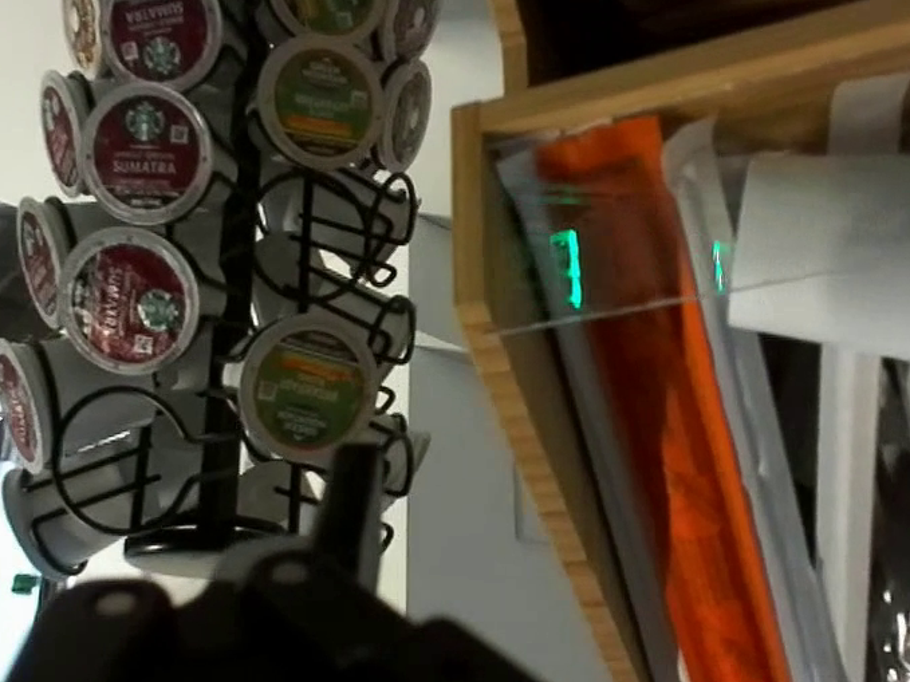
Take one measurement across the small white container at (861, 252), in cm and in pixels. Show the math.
Real size: about 3.8 cm
Edge pixels: (843, 346), (878, 156)
Apparent size = sqrt((878 - 843)^2 + (346 - 156)^2) = 193 px
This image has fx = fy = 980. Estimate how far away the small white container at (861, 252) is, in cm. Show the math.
Depth = focal length * real size / apparent size = 980 * 3.8 / 193 = 19.3 cm
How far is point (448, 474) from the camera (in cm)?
74.8
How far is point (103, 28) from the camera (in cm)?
37.7
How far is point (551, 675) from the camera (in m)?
0.764
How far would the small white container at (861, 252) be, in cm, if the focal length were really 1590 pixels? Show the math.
Depth = focal length * real size / apparent size = 1590 * 3.8 / 193 = 31.3 cm
